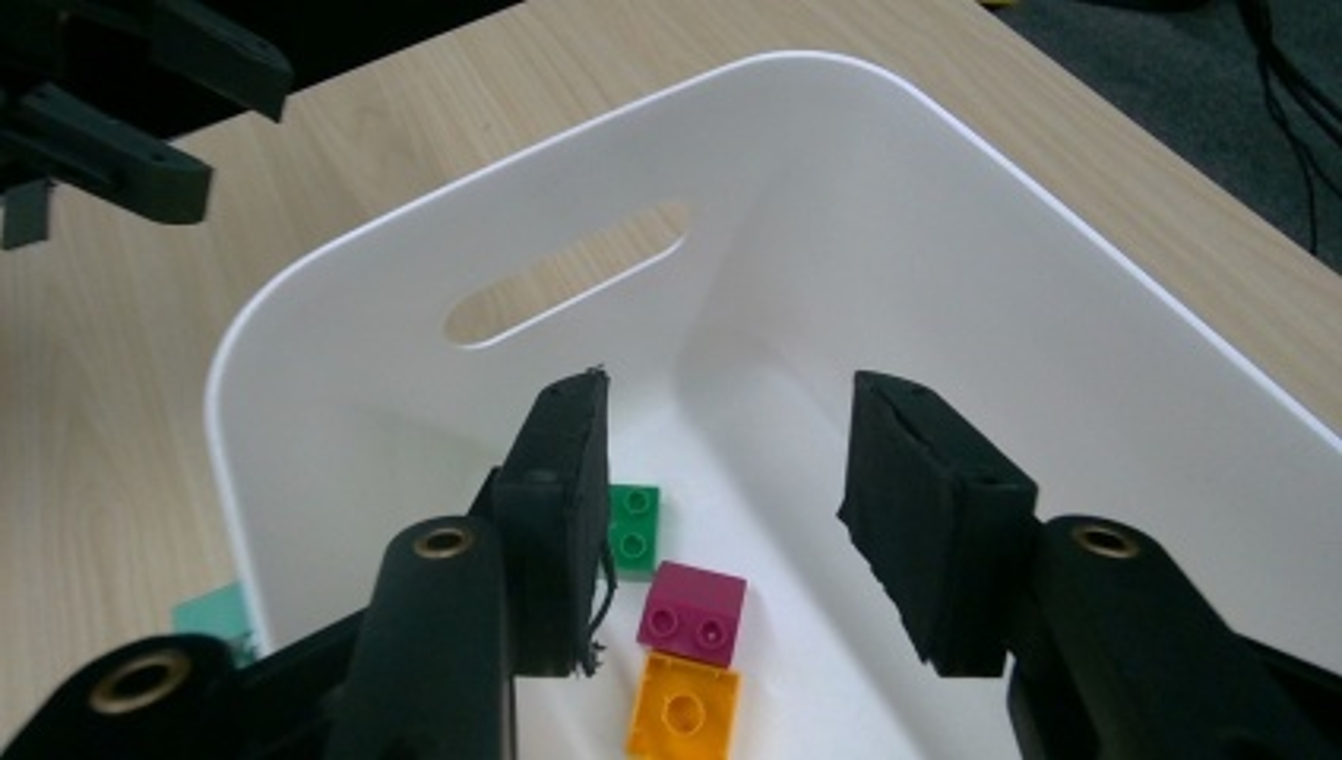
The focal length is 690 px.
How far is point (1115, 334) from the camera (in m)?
0.154
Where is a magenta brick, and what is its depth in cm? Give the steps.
Location: (691, 609)
Endpoints: (648, 602), (740, 625)
Size in the image = sqrt((740 - 648)^2 + (625 - 602)^2) = 95 px
True size: about 3.1 cm
Distance from the camera = focal length * true size / size in the image = 690 * 3.1 / 95 = 22.5 cm
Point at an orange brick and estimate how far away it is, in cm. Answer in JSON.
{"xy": [682, 714], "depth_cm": 22.0}
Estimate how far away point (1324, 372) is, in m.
0.293
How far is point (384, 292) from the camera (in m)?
0.172
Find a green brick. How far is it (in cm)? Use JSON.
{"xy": [634, 527], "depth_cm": 24.7}
